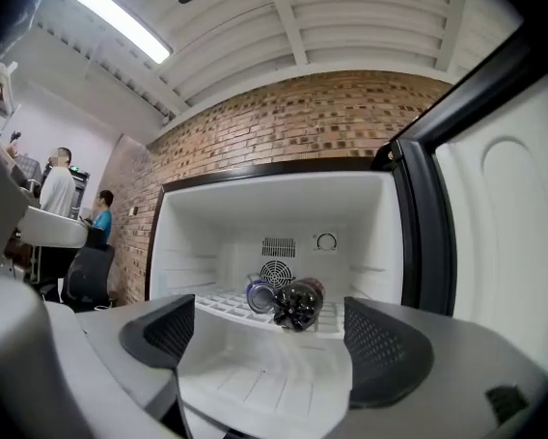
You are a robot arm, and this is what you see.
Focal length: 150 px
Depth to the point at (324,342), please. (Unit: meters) approximately 0.284 meters
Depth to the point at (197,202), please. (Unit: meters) approximately 0.266 meters
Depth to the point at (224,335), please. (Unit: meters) approximately 0.346 meters
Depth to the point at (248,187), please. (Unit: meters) approximately 0.209 meters
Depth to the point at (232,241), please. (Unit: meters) approximately 0.414 meters
